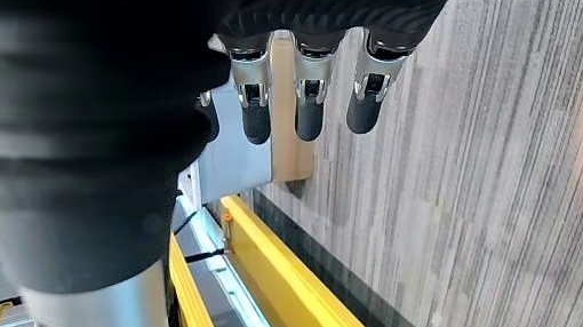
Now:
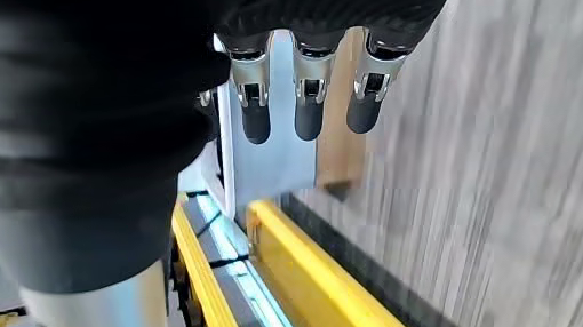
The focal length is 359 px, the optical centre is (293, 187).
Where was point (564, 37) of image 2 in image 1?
[430, 75]
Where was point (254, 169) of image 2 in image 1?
[217, 169]
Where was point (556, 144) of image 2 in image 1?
[431, 152]
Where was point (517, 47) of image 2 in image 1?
[403, 80]
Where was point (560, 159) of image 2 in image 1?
[434, 163]
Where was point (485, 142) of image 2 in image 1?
[390, 150]
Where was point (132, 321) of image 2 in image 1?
on the gripper
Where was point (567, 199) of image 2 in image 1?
[440, 193]
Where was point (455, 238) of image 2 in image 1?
[376, 225]
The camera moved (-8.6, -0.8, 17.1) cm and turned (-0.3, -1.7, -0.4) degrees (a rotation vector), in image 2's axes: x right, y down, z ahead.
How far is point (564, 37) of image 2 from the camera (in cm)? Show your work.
Same point in image 1: (430, 75)
Lens distortion: small
With the camera's turn undone = (430, 75) rotated by (0.3, 1.7, 0.4) degrees = (443, 73)
Parallax in x = 443 - 564 = -121 px
Pixels from centre = 443 - 293 = 150 px
Depth = (focal length * move right - pixels from centre * move ahead) / parallax = (359 * (-8.6) - 150 * 17.1) / (-121) = (-3087.4 - 2565) / (-121) = -5652.4 / (-121) = 46.7 cm
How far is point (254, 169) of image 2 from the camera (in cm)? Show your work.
Same point in image 1: (217, 169)
Lens distortion: small
With the camera's turn undone = (217, 169) rotated by (0.3, 1.7, 0.4) degrees = (228, 167)
Parallax in x = 228 - 254 = -26 px
Pixels from centre = 228 - 293 = -65 px
Depth = (focal length * move right - pixels from centre * move ahead) / parallax = (359 * (-8.6) - (-65) * 17.1) / (-26) = (-3087.4 - (-1111.5)) / (-26) = -1975.9 / (-26) = 76.0 cm
